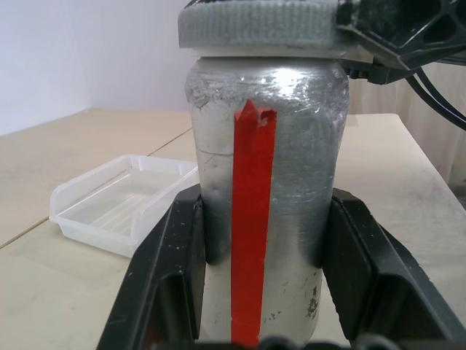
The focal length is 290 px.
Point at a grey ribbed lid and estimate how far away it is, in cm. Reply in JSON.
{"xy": [256, 23], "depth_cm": 5.8}
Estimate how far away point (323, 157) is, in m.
0.069
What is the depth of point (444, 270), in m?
0.194
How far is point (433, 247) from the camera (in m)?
0.217
